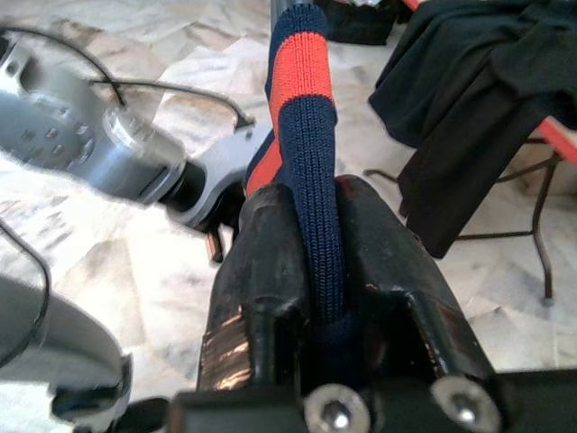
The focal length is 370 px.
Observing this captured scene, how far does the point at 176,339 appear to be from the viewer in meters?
0.89

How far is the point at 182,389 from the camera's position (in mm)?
824

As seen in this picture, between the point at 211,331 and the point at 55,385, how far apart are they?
1.575ft

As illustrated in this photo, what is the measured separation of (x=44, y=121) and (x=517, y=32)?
652 mm

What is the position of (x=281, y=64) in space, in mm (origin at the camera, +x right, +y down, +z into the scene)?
(-1, -33, 80)

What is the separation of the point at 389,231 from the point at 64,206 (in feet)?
4.00

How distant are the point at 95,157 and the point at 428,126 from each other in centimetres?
58.8

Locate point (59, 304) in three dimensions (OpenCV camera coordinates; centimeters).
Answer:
(-23.7, 9.7, 37.8)

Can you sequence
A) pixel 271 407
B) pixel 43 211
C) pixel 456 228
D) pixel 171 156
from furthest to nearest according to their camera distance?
pixel 43 211 > pixel 456 228 > pixel 171 156 > pixel 271 407

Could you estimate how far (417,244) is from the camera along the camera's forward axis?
2.67 inches

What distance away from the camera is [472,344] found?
0.07 m

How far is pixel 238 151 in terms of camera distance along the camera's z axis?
11.74 inches

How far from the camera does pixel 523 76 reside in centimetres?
51.2

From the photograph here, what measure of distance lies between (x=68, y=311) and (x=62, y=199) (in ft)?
2.77

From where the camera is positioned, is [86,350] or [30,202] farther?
[30,202]

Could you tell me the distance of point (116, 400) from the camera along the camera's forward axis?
497 mm

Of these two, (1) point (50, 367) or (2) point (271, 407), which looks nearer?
(2) point (271, 407)

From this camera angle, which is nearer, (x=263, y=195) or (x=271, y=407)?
(x=271, y=407)

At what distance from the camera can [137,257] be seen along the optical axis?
1.01 m

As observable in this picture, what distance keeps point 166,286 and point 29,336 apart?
26.06 inches

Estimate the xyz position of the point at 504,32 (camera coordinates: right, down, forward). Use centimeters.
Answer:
(34.8, -28.5, 57.6)

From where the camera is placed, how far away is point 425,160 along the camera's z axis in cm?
65.6

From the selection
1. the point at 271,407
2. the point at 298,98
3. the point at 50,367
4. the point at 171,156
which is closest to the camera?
the point at 271,407
